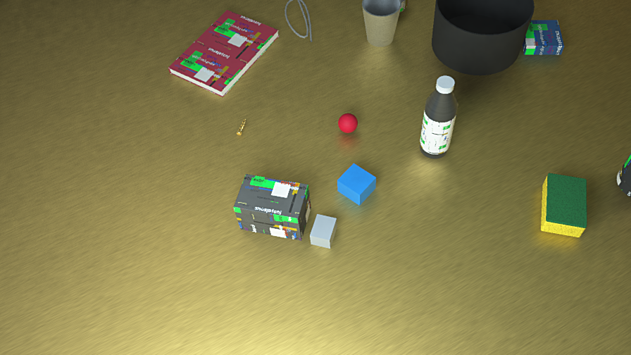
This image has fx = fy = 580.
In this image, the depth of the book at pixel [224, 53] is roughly 1308 mm.
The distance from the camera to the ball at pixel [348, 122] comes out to 1150 mm.
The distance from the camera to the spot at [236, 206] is 1003 mm.
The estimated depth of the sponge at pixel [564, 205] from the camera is 1011 mm.
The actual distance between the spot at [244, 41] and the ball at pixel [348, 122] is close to 350 mm.
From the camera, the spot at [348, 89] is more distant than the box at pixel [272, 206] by 249 mm.
